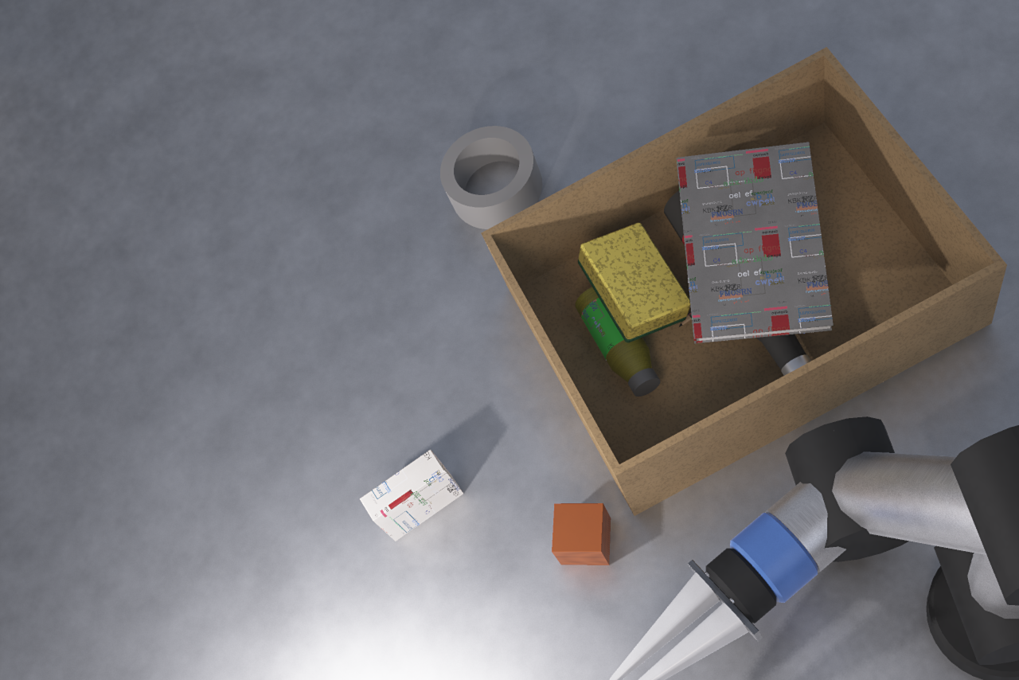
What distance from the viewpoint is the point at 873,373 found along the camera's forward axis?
1176 mm

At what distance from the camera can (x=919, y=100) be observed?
1.33 metres

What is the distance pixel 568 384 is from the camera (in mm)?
1149

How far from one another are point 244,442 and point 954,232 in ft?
2.51

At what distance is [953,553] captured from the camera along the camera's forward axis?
1.00 m

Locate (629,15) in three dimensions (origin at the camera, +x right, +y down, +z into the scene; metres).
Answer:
(0.144, -0.391, 1.475)

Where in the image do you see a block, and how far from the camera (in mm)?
(581, 534), 1159 mm

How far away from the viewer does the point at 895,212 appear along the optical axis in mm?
1278

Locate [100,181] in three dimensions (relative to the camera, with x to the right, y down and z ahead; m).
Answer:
(-0.520, -0.201, 1.556)

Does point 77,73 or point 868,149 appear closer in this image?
point 868,149

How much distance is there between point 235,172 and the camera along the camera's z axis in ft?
4.96

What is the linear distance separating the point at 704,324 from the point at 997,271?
267 millimetres

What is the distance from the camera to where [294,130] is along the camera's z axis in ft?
4.98

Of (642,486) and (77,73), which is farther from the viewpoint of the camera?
(77,73)

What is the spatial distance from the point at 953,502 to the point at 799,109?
56.7 cm

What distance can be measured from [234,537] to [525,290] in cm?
40.8

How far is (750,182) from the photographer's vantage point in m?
1.21

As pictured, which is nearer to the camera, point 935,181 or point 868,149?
point 935,181
